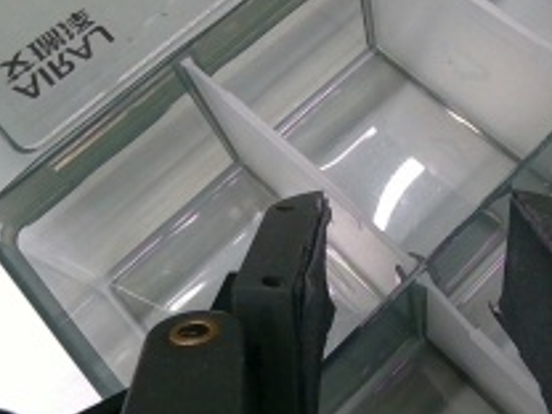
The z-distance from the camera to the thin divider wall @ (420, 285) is 89 millimetres.
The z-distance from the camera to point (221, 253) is 145 millimetres.
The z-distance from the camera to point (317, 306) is 83 millimetres.
